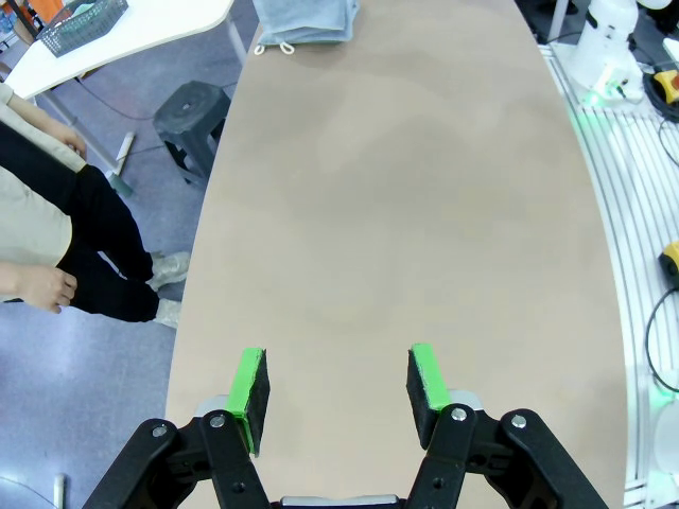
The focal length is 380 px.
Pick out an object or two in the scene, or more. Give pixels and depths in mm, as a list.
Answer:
- towels [308, 19]: 648 mm
- basket [80, 23]: 858 mm

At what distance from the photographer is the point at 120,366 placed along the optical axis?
4.742ft

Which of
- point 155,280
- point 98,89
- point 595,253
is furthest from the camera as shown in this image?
point 98,89

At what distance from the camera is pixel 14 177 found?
610mm

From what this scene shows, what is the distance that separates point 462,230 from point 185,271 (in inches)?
51.69

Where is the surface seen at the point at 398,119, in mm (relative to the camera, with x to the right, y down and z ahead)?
(96, -226, 572)

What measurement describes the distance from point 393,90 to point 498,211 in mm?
276

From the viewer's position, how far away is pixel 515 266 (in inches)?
17.93

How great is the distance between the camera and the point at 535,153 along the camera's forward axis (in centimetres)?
51.5

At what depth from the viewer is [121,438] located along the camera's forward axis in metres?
1.324

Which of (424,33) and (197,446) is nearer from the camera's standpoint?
(197,446)

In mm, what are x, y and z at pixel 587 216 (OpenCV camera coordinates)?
(353, -66, 463)

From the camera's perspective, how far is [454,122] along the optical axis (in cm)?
55.5

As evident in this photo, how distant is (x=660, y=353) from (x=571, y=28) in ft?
7.287

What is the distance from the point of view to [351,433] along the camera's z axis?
411 millimetres

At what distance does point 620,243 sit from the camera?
0.574m

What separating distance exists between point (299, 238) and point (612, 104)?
780mm

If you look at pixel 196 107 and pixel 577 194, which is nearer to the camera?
pixel 577 194
